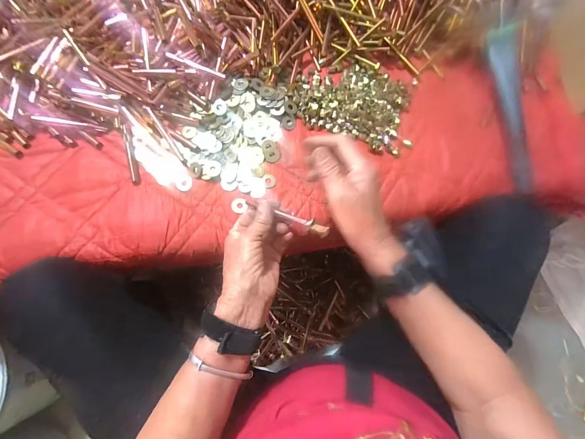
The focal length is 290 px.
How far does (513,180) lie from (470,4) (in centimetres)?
29.2

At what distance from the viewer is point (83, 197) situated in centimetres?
40.0

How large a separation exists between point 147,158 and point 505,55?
0.53 meters

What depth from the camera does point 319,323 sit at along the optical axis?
66.0 centimetres

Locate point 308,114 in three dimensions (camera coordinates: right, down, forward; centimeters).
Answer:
(2.4, -15.9, 43.6)

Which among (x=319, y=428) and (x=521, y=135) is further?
(x=521, y=135)

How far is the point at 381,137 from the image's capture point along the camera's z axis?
43.5cm

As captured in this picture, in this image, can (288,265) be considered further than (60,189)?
Yes

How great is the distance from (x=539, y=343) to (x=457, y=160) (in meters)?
0.72

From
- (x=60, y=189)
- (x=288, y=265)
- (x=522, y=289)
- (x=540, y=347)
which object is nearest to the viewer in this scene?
(x=522, y=289)

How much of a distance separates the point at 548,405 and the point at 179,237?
1024 millimetres

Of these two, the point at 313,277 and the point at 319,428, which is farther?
the point at 313,277

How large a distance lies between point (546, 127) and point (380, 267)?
0.41 meters

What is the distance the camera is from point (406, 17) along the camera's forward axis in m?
0.47

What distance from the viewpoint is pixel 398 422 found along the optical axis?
0.27 metres

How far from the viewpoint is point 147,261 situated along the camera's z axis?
39.9 centimetres

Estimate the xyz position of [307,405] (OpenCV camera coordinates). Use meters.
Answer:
(0.017, 0.207, 0.321)

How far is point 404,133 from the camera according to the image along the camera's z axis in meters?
0.45

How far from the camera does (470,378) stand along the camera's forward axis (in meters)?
0.27

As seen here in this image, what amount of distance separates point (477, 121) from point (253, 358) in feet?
2.11

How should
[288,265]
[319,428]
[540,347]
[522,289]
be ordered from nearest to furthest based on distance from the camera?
[319,428] < [522,289] < [288,265] < [540,347]

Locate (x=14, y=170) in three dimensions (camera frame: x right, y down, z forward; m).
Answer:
(-0.383, -0.067, 0.397)

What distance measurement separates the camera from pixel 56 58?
39.3 centimetres
